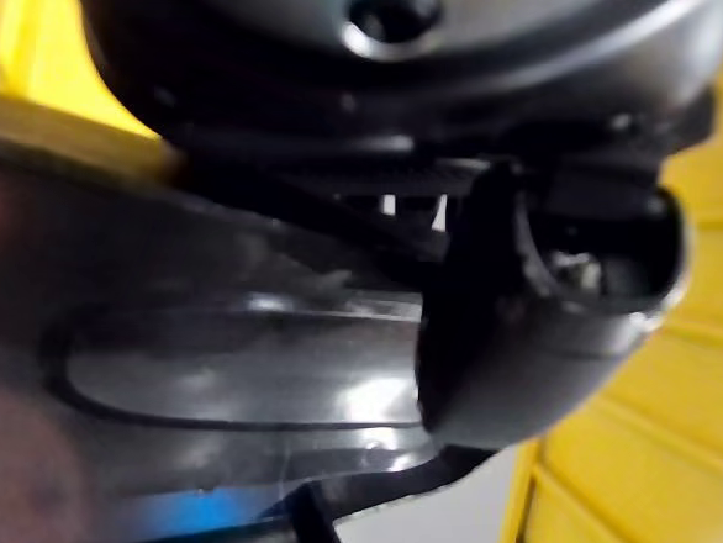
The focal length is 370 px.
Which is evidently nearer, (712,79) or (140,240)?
(712,79)

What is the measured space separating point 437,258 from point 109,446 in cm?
9.2

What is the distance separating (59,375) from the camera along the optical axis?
8.0 centimetres

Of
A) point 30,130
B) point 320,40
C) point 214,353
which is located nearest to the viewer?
point 320,40

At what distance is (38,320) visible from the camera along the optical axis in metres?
0.074

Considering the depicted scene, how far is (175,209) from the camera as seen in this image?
0.233 feet

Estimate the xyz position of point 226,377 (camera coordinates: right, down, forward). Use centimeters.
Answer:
(-3.5, 2.7, 9.5)

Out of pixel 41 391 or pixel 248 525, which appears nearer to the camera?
pixel 41 391

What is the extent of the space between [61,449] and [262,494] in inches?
2.18

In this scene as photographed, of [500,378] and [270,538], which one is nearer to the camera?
[500,378]

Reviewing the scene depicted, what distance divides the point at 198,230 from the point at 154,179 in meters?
0.011

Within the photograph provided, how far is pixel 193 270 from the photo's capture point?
7.9 centimetres

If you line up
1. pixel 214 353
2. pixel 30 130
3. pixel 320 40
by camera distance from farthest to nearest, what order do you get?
pixel 214 353
pixel 30 130
pixel 320 40

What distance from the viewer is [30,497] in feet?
0.279

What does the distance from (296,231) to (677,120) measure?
0.063m

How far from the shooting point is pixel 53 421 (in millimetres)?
82

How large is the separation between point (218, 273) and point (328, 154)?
4.0cm

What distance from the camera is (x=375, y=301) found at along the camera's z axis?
9.4 centimetres

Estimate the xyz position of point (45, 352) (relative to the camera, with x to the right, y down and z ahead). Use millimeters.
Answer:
(-66, 17, 77)

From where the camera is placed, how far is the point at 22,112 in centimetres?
7.0

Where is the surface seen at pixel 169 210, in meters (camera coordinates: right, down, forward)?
(-0.036, -0.011, 0.071)

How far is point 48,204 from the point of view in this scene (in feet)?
0.218
